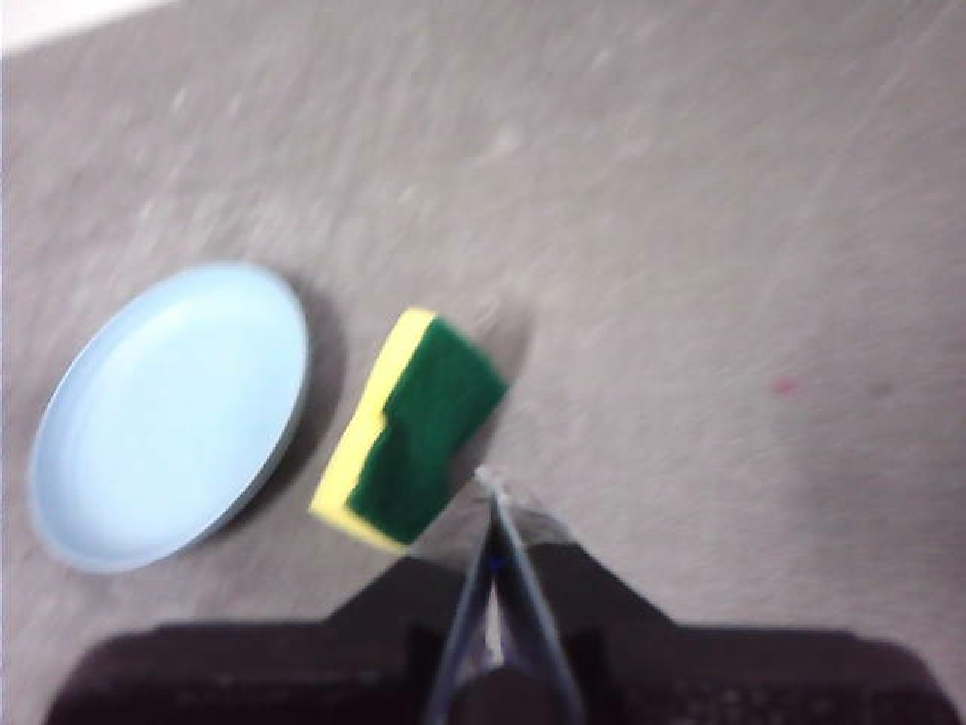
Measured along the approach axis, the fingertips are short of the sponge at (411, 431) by 162 millimetres.
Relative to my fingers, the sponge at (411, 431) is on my left.
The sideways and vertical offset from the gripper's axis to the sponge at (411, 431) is 38 millimetres to the left and 70 millimetres down.
